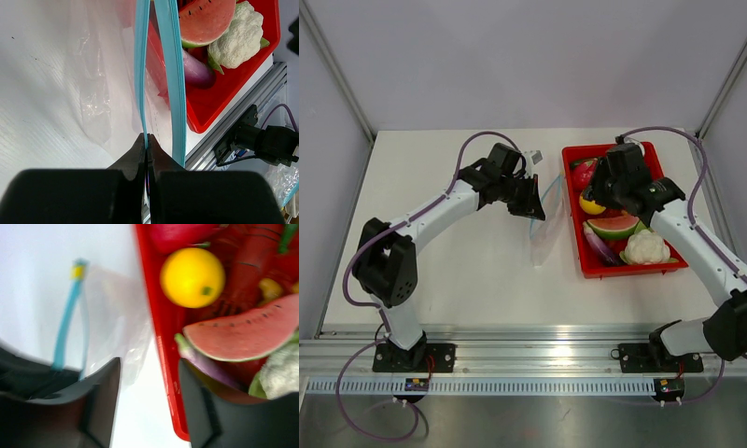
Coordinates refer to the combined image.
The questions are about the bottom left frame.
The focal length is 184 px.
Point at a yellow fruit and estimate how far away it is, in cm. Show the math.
Position in the image: (192, 277)
Edge pixels: (192, 248), (192, 308)
Size in the image = 308 - 248 = 60 px
Physical size: about 7.9 cm
Distance = focal length * physical size / size in the image = 184 * 7.9 / 60 = 24.2 cm
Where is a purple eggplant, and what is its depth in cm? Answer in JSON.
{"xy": [205, 364], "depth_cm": 27.1}
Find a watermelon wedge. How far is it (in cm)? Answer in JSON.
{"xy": [242, 336], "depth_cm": 23.6}
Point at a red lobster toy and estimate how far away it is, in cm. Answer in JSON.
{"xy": [252, 266], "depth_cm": 23.6}
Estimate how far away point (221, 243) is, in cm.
27.4
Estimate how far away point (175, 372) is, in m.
0.28
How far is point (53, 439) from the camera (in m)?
0.06
